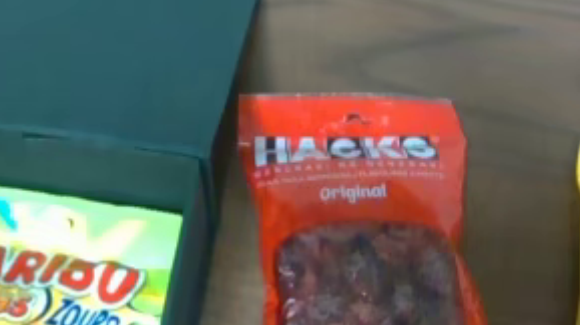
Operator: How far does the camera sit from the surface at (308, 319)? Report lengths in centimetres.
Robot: roughly 28.7cm
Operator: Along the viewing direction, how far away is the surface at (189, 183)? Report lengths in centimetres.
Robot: roughly 27.2cm
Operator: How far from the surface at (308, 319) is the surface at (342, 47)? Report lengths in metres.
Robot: roughly 0.166m
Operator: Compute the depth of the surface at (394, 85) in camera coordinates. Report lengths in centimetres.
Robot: roughly 37.3cm
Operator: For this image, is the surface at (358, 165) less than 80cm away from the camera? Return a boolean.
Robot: true
